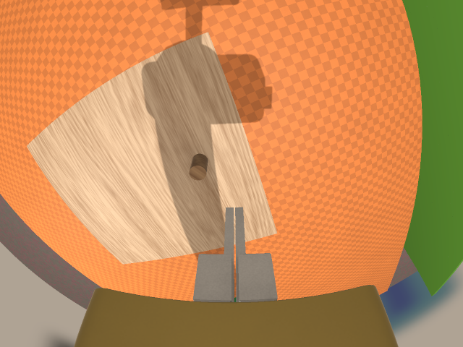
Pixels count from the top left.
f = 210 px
From the hand's current position, the cylinder is to the left.
From the hand's current position, the surface at (262, 31) is to the right.
From the hand's current position, the surface at (79, 26) is to the left.
From the hand's current position, the surface at (342, 9) is to the right.
